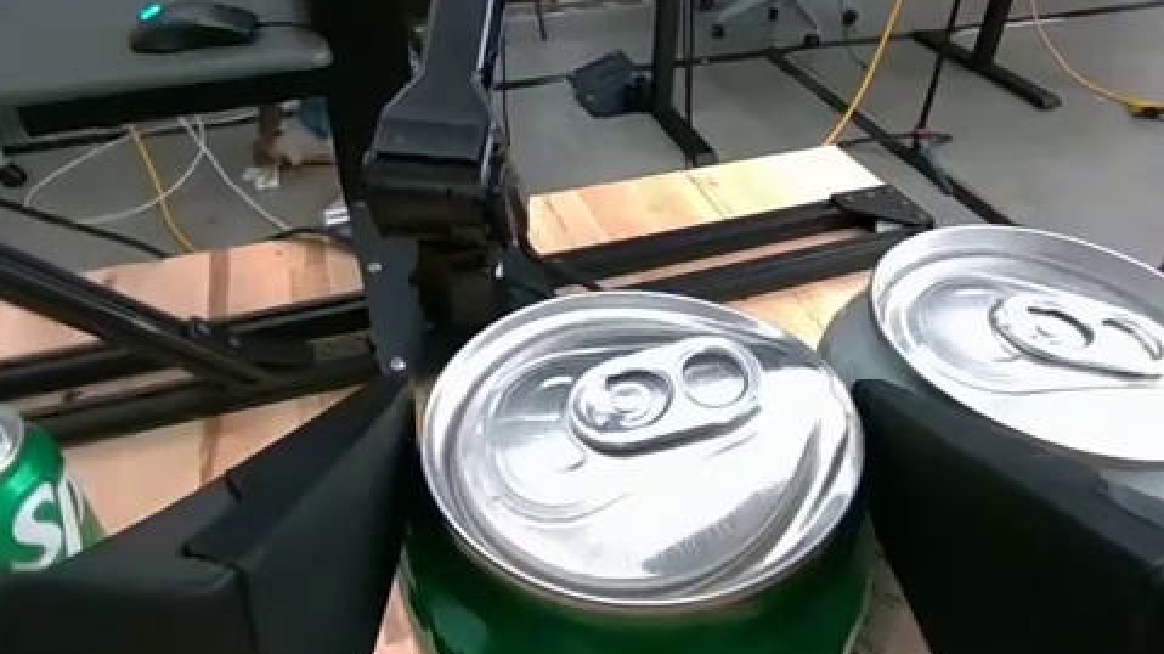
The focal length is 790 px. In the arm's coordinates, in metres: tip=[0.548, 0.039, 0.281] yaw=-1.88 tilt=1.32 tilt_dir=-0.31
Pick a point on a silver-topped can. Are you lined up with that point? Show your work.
Silver-topped can: pixel (1063, 382)
Spot straight below the gripper: (655, 403)
Error right in the image ~ 0.058 m
Error up in the image ~ 0.005 m
Image right, in the arm's axes = (cos(yaw), sin(yaw)) = (cos(-1.88), sin(-1.88)) = (-0.304, -0.953)
Image up, in the arm's axes = (-sin(yaw), cos(yaw)) = (0.953, -0.304)
Move = error right * image right + error up * image up = 0.058 * (-0.304, -0.953) + 0.005 * (0.953, -0.304) = (-0.013, -0.057) m
Goal = tip + move = (0.548, 0.039) + (-0.013, -0.057) = (0.535, -0.018) m
Length of the move = sqrt((-0.013)**2 + (-0.057)**2) = 0.058 m
Lined up (within 0.02 m)? 0.058 >= 0.02, so no
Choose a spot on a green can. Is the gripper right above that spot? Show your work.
Green can: pixel (635, 480)
Spot straight below the gripper: (655, 403)
Error right in the image ~ -0.005 m
Error up in the image ~ -0.018 m
Image right, in the arm's axes = (cos(yaw), sin(yaw)) = (cos(-1.88), sin(-1.88)) = (-0.304, -0.953)
Image up, in the arm's axes = (-sin(yaw), cos(yaw)) = (0.953, -0.304)
Move = error right * image right + error up * image up = -0.005 * (-0.304, -0.953) + (-0.018) * (0.953, -0.304) = (-0.016, 0.010) m
Goal = tip + move = (0.548, 0.039) + (-0.016, 0.010) = (0.532, 0.049) m
Length of the move = sqrt((-0.016)**2 + 0.010**2) = 0.019 m
Lined up (within 0.02 m)? 0.019 < 0.02, so yes
